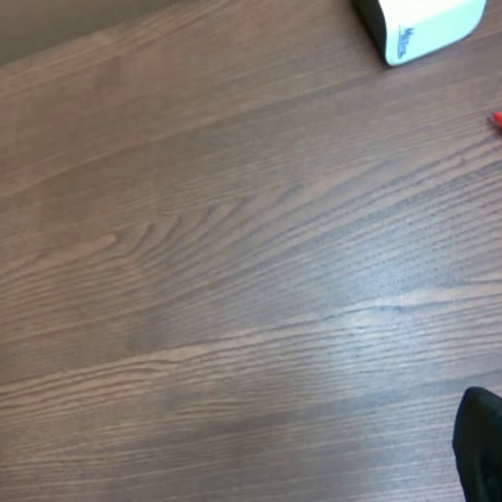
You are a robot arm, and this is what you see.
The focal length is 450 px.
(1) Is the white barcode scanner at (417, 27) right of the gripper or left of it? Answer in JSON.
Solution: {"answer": "right"}
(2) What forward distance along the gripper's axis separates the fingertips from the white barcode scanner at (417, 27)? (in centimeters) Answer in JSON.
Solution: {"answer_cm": 36.8}
